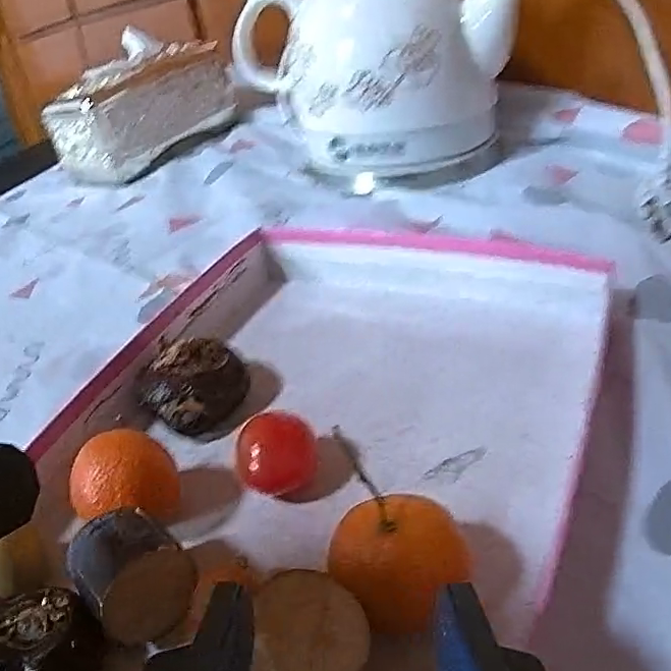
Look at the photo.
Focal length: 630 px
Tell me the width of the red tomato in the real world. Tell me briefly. roughly 2.7 centimeters
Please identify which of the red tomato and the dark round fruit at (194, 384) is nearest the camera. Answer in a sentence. That's the red tomato.
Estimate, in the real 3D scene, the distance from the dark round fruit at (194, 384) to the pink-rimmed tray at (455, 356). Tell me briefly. Somewhere around 10.9 centimeters.
